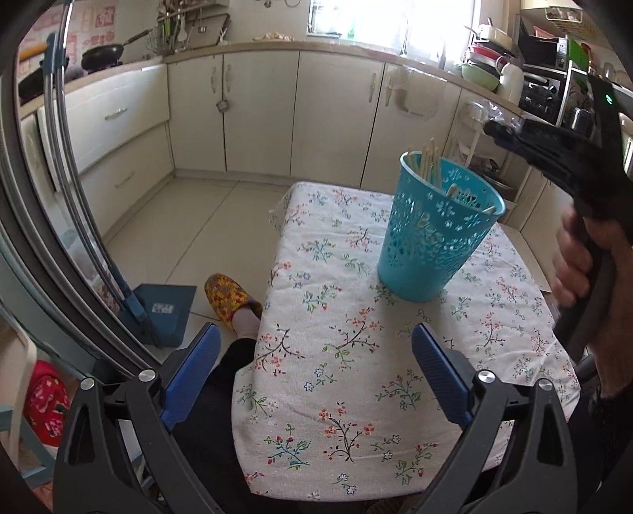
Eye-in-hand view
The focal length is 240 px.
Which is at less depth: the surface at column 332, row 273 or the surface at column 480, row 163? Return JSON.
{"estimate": "surface at column 332, row 273"}
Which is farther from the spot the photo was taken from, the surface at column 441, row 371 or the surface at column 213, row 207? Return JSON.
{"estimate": "surface at column 213, row 207"}
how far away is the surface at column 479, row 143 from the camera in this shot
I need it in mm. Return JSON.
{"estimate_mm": 876}
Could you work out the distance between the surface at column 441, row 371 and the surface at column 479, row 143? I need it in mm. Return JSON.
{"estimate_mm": 1234}
